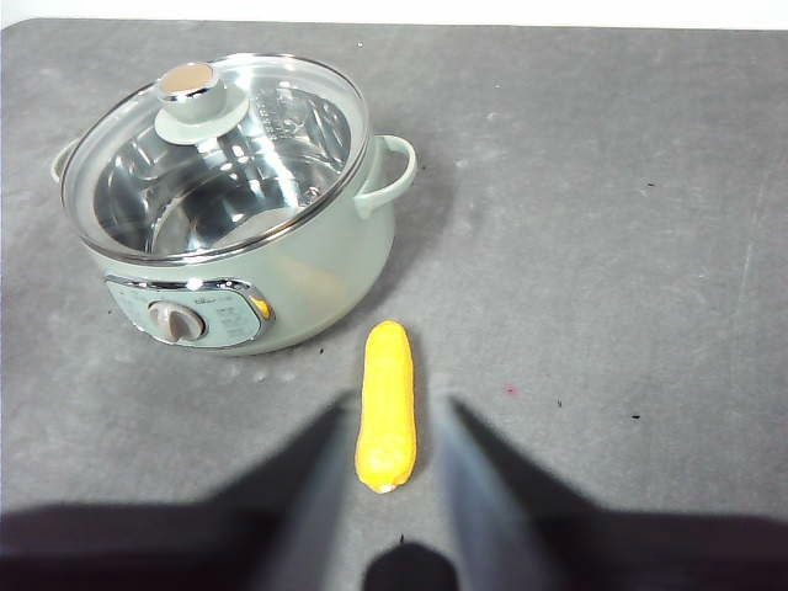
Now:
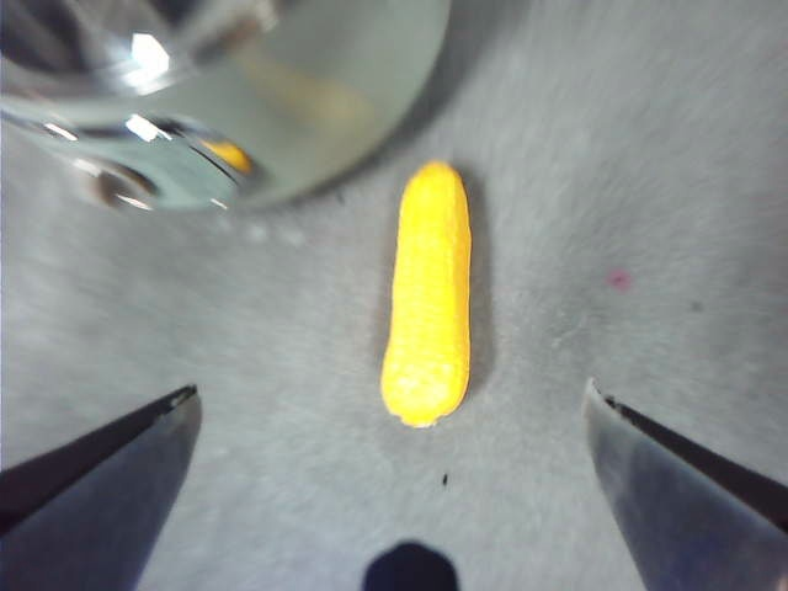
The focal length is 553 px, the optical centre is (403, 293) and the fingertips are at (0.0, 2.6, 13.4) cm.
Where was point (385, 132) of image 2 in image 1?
[354, 304]
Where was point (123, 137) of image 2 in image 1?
[199, 288]
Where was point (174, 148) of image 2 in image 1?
[229, 296]
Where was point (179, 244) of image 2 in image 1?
[196, 386]
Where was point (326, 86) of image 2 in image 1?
[319, 274]
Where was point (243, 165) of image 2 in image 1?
[267, 314]
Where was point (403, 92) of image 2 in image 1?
[365, 281]
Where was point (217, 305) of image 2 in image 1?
[226, 429]
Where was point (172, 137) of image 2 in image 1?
[230, 289]
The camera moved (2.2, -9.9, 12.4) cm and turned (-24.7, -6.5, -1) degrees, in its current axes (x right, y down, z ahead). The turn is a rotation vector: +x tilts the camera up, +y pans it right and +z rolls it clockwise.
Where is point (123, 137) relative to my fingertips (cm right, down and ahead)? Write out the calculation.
Same point in image 1: (199, 288)
Lens distortion: small
Without the rotation = (199, 288) rotated by (24.7, 6.5, 1) degrees = (254, 34)
Disparity in x = 254 − 123 = 131 px
Pixels from centre = 254 − 403 = -149 px
Depth = (focal length × move right − pixels from centre × move ahead) / disparity = (553 × 2.2 − (-149) × 12.4) / 131 = (1216.6 − (-1847.6)) / 131 = 3064.2 / 131 = 23.4 cm
Right of the camera = (x − centre x) × depth / focal length = (123 − 403) × 23.4 / 553 = -11.8 cm
Down from the camera = (y − centre y) × depth / focal length = (137 − 293) × 23.4 / 553 = -6.6 cm
Offset = (right, down, depth) − fingertips = (-11.8, -6.6, 23.4) − (0.0, 2.6, 13.4) = (-11.8, -9.2, 10.0) cm
Is that point where the fingertips would close? no
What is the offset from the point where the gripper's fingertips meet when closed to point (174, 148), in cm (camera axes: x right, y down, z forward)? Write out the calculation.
Same point in image 1: (229, 296)
Lens distortion: small
Without the rotation = (229, 296) rotated by (24.7, 6.5, 1) degrees = (286, 43)
Disparity in x = 286 − 174 = 112 px
Pixels from centre = 286 − 403 = -117 px
Depth = (focal length × move right − pixels from centre × move ahead) / disparity = (553 × 2.2 − (-117) × 12.4) / 112 = (1216.6 − (-1450.8)) / 112 = 2667.4 / 112 = 23.8 cm
Right of the camera = (x − centre x) × depth / focal length = (174 − 403) × 23.8 / 553 = -9.9 cm
Down from the camera = (y − centre y) × depth / focal length = (148 − 293) × 23.8 / 553 = -6.2 cm
Offset = (right, down, depth) − fingertips = (-9.9, -6.2, 23.8) − (0.0, 2.6, 13.4) = (-9.9, -8.8, 10.4) cm
Is that point where the fingertips would close? no
